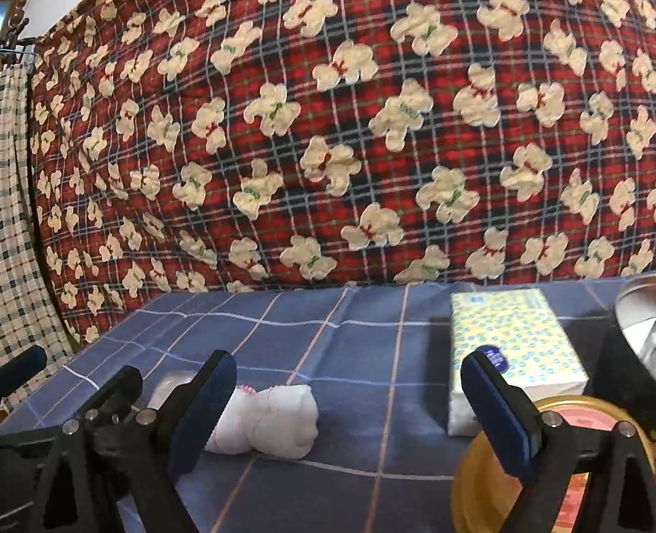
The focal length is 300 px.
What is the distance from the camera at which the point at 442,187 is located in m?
0.333

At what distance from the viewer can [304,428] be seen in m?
0.172

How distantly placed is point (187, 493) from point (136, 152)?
484mm

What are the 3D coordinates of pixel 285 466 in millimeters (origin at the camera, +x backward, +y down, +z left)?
(-172, 136, 31)

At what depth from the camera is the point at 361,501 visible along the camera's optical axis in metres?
0.140

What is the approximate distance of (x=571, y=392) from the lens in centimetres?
12.9

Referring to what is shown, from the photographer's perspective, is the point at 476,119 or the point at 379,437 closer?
the point at 379,437

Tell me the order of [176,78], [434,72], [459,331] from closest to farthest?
[459,331] → [434,72] → [176,78]

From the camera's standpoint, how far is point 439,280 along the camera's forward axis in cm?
39.2

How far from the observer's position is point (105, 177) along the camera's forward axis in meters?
0.439

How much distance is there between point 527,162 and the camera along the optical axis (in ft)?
0.967

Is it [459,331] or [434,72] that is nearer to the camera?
[459,331]

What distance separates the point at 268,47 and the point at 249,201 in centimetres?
21.0

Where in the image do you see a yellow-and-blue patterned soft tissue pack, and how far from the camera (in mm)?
[506, 340], 180 mm

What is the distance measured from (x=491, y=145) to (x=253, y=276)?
0.381 meters

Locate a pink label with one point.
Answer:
(574, 498)

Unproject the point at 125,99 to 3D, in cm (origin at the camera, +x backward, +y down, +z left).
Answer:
(-37.5, -28.7, 35.6)

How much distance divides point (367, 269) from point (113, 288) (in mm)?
590

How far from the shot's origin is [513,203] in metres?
0.321
